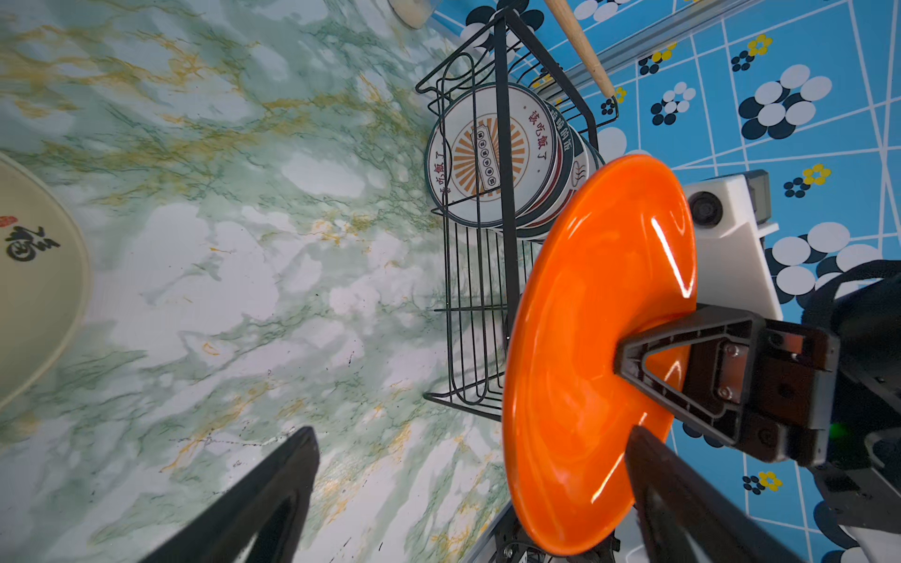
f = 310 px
To point right at the orange plate near (x=614, y=274), I need to shift seven centimetres to the right and one centimetre up.
The forward offset of the orange plate near (x=614, y=274) from the gripper's fingertips along the gripper's pointing direction is seven centimetres.
